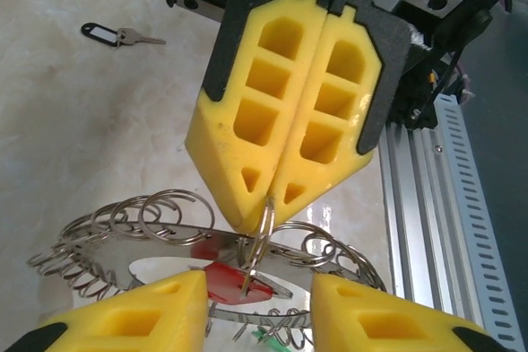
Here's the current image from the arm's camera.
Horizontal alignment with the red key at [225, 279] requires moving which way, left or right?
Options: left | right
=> left
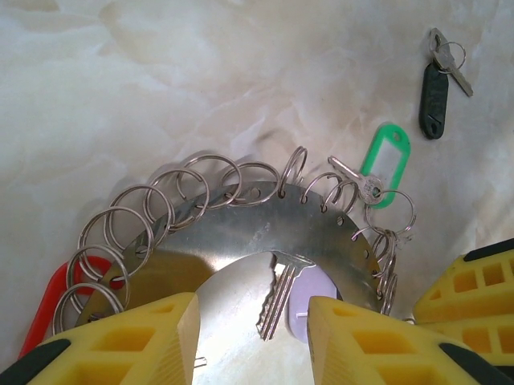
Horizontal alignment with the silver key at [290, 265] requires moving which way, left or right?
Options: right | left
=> right
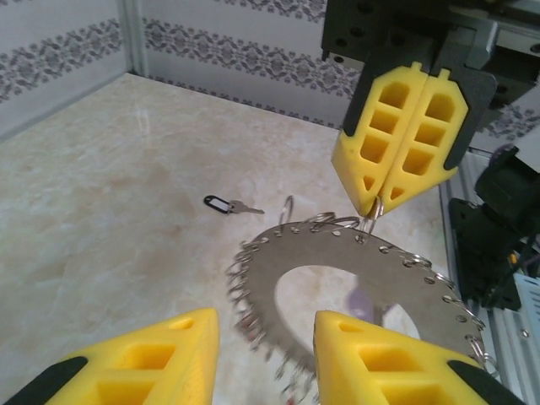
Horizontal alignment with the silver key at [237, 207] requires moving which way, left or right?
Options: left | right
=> left
